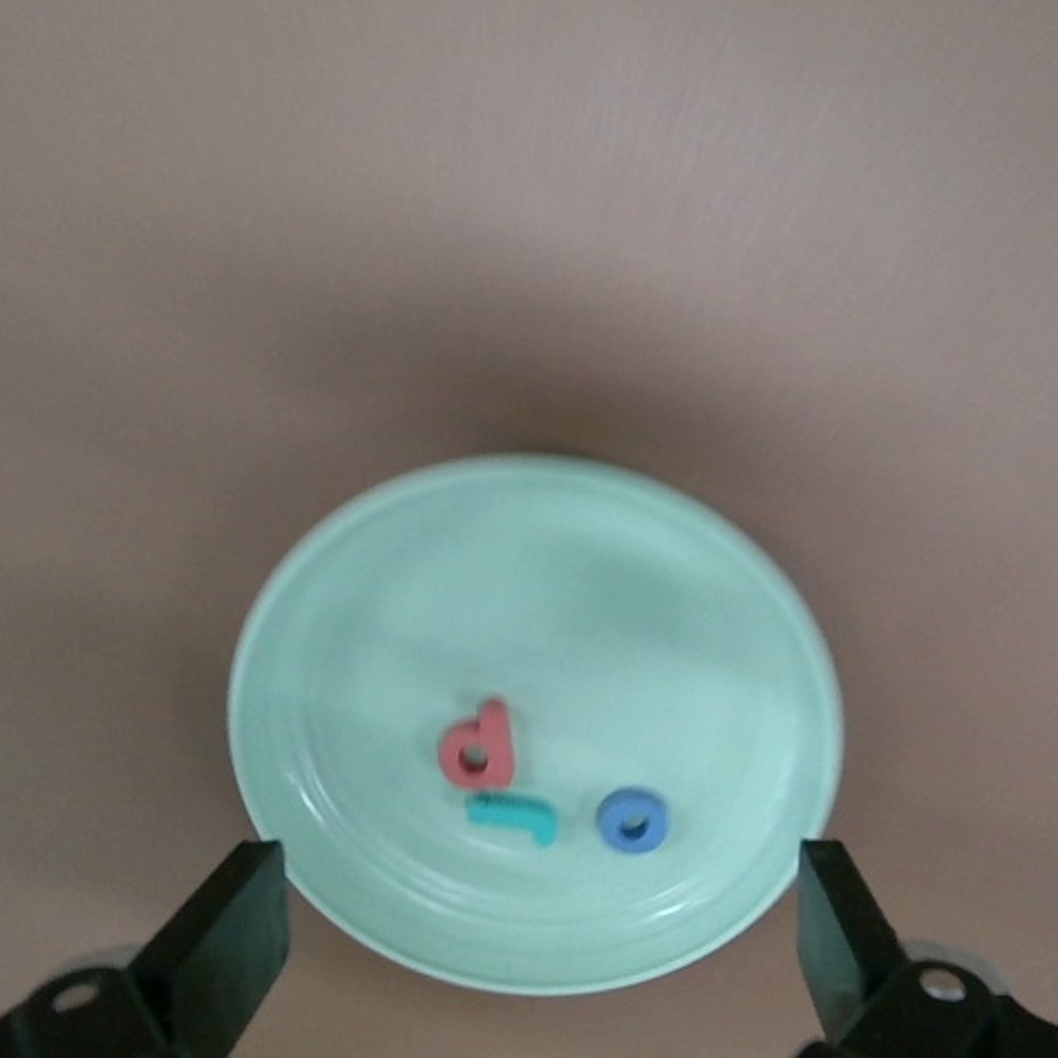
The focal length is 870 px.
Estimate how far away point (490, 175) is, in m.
0.25
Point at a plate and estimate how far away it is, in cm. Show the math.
Position in the image: (560, 589)
Endpoints: (231, 725), (839, 725)
Apparent span = 839 - 231 = 608 px
Real span: about 19.4 cm
Depth = focal length * real span / apparent span = 870 * 19.4 / 608 = 27.8 cm
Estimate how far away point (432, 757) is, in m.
0.30
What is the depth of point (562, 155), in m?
0.25
